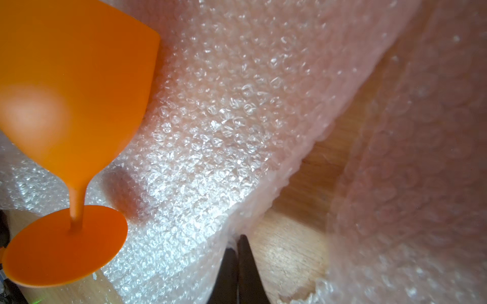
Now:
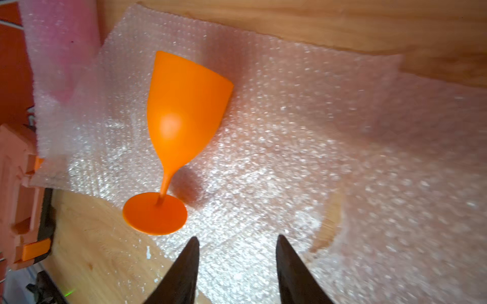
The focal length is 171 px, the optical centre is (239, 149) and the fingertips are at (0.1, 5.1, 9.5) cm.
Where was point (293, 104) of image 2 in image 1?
[261, 58]
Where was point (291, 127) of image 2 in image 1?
[260, 102]
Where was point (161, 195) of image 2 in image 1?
[74, 218]
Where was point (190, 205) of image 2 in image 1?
[132, 221]
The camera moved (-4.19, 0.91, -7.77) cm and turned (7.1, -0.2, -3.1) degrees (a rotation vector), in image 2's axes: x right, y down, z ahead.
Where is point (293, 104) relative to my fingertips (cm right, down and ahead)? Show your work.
Match in image 1: (261, 58)
Lens distortion: small
Corrected for the turn = (261, 58) rotated by (-7.1, 0.2, 3.1) degrees = (264, 85)
Parallax in x = 264 - 293 = -29 px
Pixels from centre = 264 - 239 = 25 px
Depth = (focal length * move right - pixels from centre * move ahead) / parallax = (171 * (-4.19) - 25 * (-7.77)) / (-29) = (-716.49 - (-194.25)) / (-29) = -522.24 / (-29) = 18.0 cm
Right of the camera: about 5.7 cm
Down from the camera: about -4.4 cm
Offset = (right, down, depth) - fingertips = (5.7, -4.4, 18.0) - (0.1, 5.1, 9.5) = (5.6, -9.5, 8.5) cm
Between the fingers? no
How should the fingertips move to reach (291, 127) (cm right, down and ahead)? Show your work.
Match in image 1: (260, 102)
Lens distortion: small
Corrected for the turn = (260, 102) rotated by (-7.1, 0.2, 3.1) degrees = (262, 125)
Parallax in x = 262 - 291 = -29 px
Pixels from centre = 262 - 239 = 23 px
Depth = (focal length * move right - pixels from centre * move ahead) / parallax = (171 * (-4.19) - 23 * (-7.77)) / (-29) = (-716.49 - (-178.71)) / (-29) = -537.78 / (-29) = 18.5 cm
Right of the camera: about 5.7 cm
Down from the camera: about -2.2 cm
Offset = (right, down, depth) - fingertips = (5.7, -2.2, 18.5) - (0.1, 5.1, 9.5) = (5.6, -7.3, 9.0) cm
Between the fingers? no
